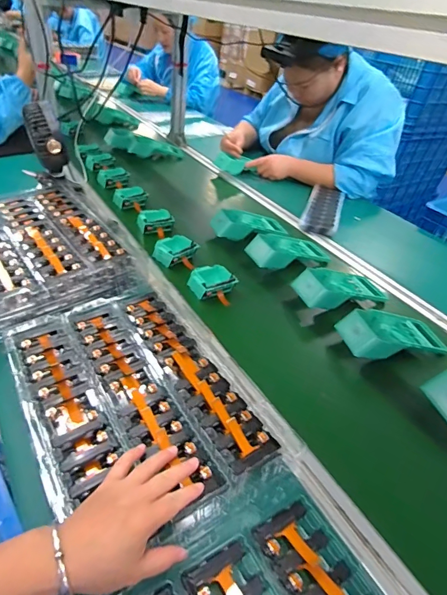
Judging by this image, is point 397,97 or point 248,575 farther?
point 397,97

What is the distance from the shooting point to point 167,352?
1.830 ft

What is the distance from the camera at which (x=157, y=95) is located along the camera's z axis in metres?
2.020

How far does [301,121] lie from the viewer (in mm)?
1308

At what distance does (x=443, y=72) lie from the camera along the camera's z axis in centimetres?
182.0

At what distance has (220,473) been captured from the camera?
429 mm

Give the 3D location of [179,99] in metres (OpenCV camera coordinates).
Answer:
(-0.164, -0.724, 1.378)

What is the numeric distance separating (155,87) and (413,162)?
4.724 feet

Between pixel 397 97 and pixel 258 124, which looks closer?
pixel 397 97

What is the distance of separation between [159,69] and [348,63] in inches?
50.04

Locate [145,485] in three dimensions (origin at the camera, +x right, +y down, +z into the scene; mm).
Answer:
(-79, 189, 376)

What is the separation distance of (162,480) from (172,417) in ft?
0.303

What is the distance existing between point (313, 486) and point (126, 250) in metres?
0.477

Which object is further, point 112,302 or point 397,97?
point 397,97

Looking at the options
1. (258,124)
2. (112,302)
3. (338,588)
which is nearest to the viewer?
(338,588)

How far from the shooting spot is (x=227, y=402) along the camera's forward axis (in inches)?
19.49

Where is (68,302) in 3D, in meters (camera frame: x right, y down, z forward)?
(-0.259, 0.008, 0.615)

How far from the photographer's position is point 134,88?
2.026 m

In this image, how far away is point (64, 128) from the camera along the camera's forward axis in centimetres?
137.2

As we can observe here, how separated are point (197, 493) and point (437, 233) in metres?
1.084

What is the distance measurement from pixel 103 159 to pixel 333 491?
1110 millimetres

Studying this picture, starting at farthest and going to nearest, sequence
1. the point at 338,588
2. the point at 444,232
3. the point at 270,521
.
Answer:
1. the point at 444,232
2. the point at 270,521
3. the point at 338,588

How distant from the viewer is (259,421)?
48.6 centimetres
